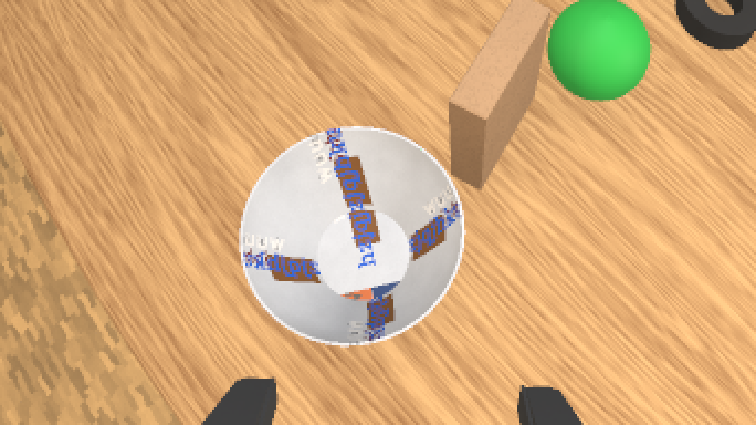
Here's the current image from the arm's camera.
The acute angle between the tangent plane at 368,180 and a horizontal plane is 56 degrees.
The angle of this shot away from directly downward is 19 degrees.
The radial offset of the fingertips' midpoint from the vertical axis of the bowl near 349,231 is 10.3 cm.
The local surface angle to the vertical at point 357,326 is 31 degrees.
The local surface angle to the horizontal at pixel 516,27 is 0 degrees.
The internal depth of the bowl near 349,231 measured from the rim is 5.1 cm.
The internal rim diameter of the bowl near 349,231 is 12.0 cm.
